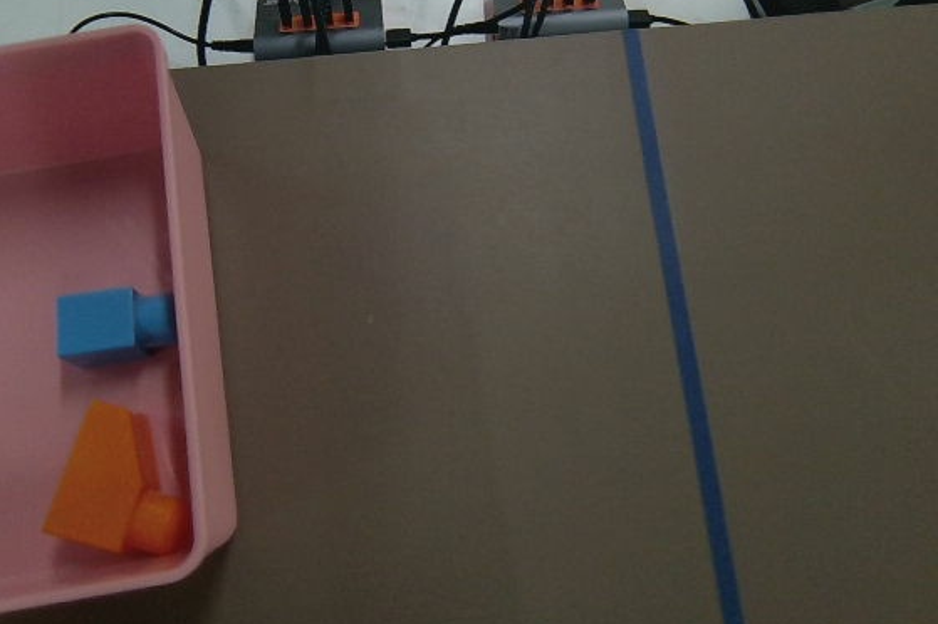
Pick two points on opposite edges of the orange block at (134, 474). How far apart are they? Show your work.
Physical span: about 6.0 cm
Endpoints: (110, 548), (150, 427)
Span in the image = sqrt((150 - 110)^2 + (548 - 427)^2) = 127 px
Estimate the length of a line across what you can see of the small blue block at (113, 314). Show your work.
Physical span: about 3.6 cm
Endpoints: (110, 289), (120, 360)
Span in the image = sqrt((120 - 110)^2 + (360 - 289)^2) = 72 px
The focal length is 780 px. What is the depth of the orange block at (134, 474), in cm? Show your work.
Distance from the camera = focal length * physical span / span in the image = 780 * 6.0 / 127 = 36.9 cm
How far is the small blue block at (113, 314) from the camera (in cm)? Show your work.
Distance from the camera = focal length * physical span / span in the image = 780 * 3.6 / 72 = 39.0 cm
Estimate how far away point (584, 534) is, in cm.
38.2
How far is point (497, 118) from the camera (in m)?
0.451
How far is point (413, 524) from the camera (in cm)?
38.4
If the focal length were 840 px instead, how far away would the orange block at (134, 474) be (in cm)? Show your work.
Distance from the camera = focal length * physical span / span in the image = 840 * 6.0 / 127 = 39.7 cm
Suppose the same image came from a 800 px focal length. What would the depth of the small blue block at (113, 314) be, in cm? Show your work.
Distance from the camera = focal length * physical span / span in the image = 800 * 3.6 / 72 = 40.0 cm
